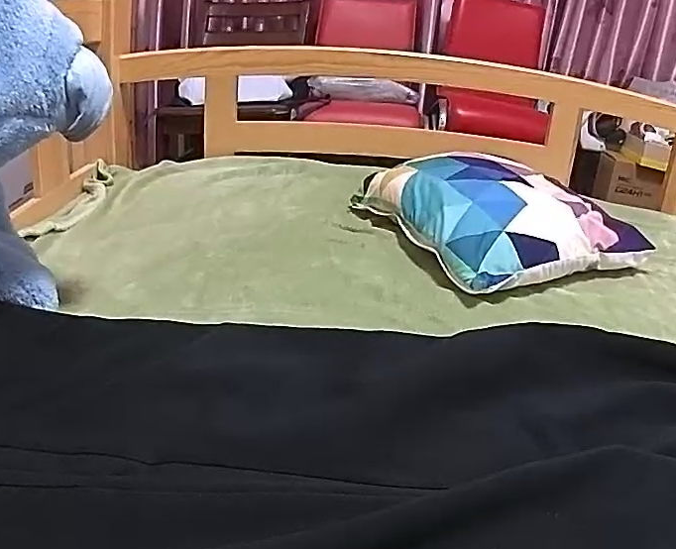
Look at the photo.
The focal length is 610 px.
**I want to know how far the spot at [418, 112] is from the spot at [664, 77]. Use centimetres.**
125.0cm

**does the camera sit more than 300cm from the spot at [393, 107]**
No

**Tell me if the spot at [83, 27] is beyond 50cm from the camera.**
Yes

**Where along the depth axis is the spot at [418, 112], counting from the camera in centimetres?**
192.7cm

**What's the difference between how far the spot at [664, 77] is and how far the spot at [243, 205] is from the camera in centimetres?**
135.2cm

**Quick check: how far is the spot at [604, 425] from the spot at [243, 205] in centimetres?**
66.8cm

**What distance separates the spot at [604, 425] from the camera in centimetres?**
48.3cm

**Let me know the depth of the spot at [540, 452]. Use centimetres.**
45.7cm

